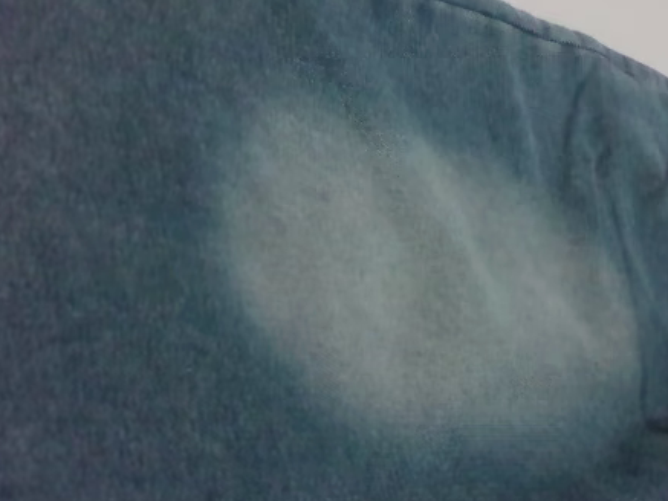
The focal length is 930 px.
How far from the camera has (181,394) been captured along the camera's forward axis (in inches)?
8.04

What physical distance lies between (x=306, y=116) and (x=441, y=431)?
0.312 ft

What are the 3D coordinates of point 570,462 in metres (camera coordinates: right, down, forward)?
(0.071, 0.063, 0.275)

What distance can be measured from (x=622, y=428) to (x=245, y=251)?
0.496ft

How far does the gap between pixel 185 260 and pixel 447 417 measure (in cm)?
8.9

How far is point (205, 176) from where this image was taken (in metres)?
0.23

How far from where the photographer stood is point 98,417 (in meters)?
0.19

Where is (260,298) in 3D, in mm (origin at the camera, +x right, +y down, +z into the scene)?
(-18, 12, 229)

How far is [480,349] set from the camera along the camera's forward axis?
10.91 inches

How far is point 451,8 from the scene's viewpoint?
1.073 feet

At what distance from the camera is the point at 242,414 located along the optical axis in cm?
21.3

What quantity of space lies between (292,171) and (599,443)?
0.434 feet

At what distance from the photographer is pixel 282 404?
222 millimetres

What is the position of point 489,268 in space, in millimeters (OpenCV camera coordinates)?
(49, 6, 294)

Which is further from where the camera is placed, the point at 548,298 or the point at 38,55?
the point at 548,298

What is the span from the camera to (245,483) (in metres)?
0.21

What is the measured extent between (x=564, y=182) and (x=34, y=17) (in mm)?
200

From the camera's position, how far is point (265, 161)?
0.806 ft

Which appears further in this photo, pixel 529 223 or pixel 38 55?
pixel 529 223

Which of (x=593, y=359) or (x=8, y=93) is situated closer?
(x=8, y=93)

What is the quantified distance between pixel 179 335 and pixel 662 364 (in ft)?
0.67
